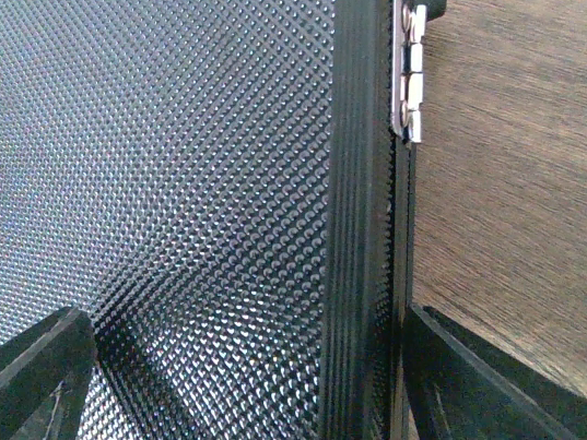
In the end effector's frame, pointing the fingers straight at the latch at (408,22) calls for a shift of 3.2 centimetres right and 6.4 centimetres up.
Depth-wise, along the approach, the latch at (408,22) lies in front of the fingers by 2.0 centimetres.
